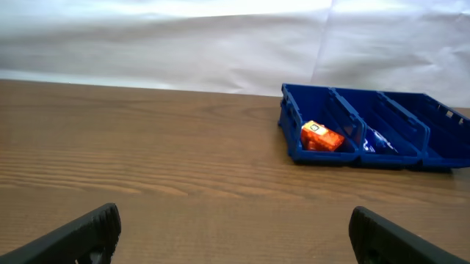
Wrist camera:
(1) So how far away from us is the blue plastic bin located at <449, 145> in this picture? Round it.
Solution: 16 inches.
